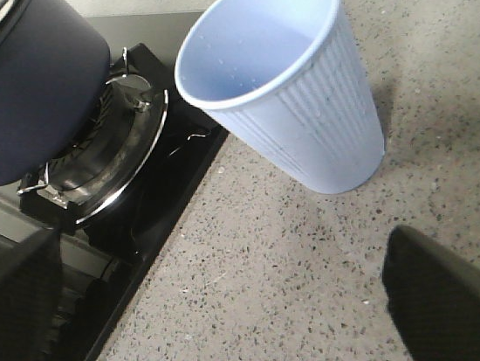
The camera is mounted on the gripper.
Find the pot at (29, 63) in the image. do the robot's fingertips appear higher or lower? In the image, the robot's fingertips appear lower than the pot at (29, 63).
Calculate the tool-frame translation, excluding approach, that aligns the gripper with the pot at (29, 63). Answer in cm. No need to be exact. In the gripper frame, pointing the fingers straight at the pot at (29, 63) calls for a shift of 13 centimetres left and 2 centimetres up.
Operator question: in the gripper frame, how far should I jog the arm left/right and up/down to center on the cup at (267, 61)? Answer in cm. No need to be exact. The gripper should go 2 centimetres right and 3 centimetres up.
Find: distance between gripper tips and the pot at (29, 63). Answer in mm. I'd put it at 226 millimetres.
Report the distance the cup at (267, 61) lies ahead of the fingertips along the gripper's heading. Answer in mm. 127 millimetres forward.
